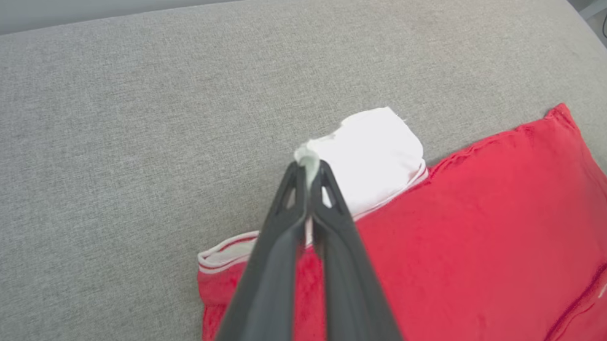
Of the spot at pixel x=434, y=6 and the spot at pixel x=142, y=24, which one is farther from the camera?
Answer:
the spot at pixel x=434, y=6
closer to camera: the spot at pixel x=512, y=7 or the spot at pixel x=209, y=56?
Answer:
the spot at pixel x=209, y=56
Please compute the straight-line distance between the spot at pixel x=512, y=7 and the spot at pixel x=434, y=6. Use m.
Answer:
~0.145 metres
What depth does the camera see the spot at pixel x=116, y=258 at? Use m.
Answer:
~0.197 metres
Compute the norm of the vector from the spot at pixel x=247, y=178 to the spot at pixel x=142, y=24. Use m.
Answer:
~0.185 metres
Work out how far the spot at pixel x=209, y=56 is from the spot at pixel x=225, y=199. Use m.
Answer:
~0.135 metres
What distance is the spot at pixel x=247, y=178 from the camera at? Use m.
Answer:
~0.234 metres
